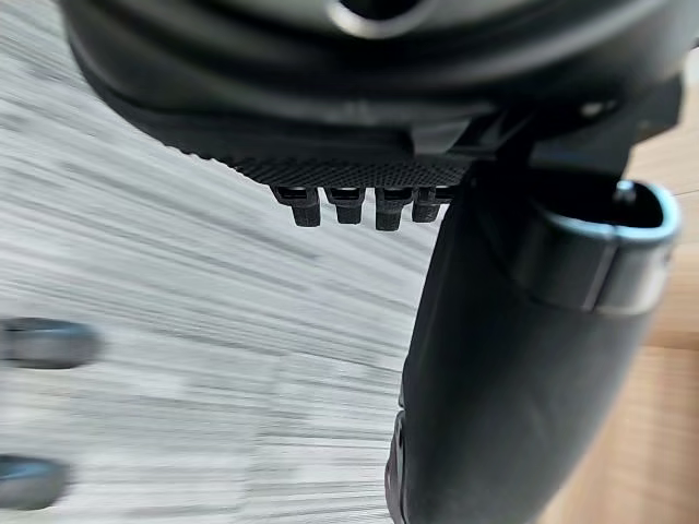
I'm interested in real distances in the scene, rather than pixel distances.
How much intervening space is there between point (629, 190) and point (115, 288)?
0.633 meters

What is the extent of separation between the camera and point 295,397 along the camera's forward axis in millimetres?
681

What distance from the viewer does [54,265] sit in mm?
474

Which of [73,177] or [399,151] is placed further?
[73,177]

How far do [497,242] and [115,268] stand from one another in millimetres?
620

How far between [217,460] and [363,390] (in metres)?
0.329

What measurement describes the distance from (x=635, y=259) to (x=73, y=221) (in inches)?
25.63

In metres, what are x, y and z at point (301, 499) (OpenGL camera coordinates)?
(-0.131, -0.465, -0.686)

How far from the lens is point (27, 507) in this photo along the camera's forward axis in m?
0.444

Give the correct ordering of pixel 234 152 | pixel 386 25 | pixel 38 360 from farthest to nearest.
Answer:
1. pixel 38 360
2. pixel 234 152
3. pixel 386 25

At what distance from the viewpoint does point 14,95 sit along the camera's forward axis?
447mm

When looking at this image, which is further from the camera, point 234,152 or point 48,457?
point 48,457

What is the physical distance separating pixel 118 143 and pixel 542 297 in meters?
0.664

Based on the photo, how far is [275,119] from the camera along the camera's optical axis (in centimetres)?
4.9

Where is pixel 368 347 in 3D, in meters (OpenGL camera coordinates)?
(0.010, -0.170, -0.791)

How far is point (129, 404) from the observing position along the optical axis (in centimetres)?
51.9

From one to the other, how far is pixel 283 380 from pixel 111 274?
1.148 feet

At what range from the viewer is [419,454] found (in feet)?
0.203

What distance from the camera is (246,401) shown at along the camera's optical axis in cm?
62.3

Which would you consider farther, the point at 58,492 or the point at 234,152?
the point at 58,492

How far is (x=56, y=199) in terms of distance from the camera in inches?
18.73

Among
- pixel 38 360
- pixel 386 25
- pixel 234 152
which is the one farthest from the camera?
pixel 38 360

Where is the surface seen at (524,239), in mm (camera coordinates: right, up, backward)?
(22, 5, -44)
